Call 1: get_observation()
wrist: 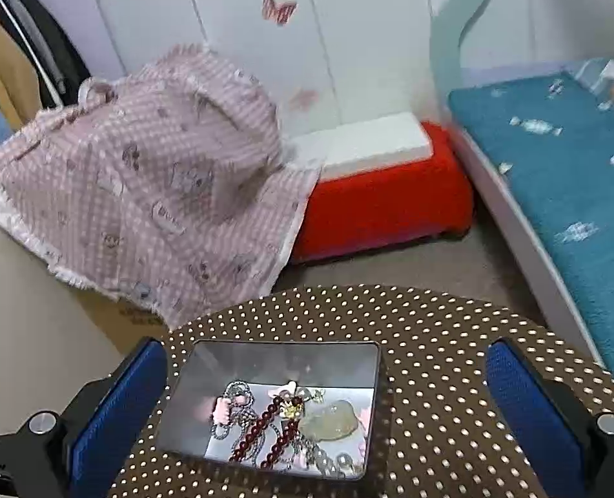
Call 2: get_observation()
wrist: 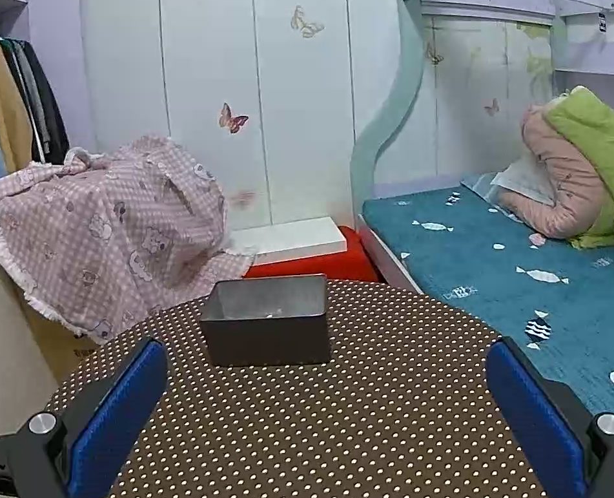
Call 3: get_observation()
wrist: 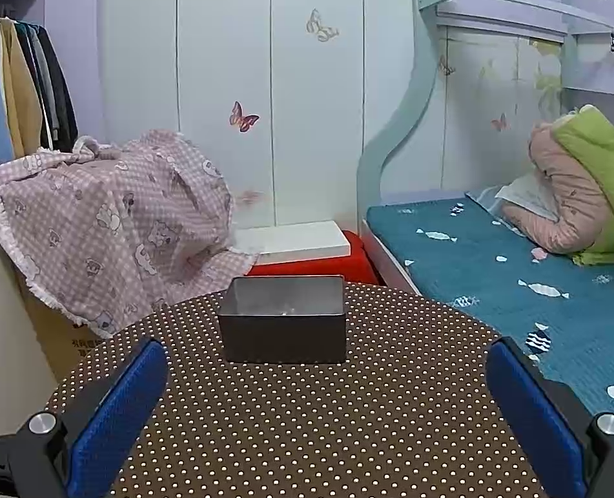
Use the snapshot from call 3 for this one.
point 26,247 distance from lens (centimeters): 93.2
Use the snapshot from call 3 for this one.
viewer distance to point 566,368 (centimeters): 73.7
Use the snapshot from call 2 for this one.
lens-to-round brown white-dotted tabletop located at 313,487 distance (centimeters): 29.1
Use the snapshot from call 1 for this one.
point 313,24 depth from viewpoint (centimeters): 121.4
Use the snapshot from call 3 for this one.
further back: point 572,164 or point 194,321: point 572,164
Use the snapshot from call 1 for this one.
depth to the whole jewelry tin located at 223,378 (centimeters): 32.1
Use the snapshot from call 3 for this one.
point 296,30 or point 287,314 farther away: point 296,30
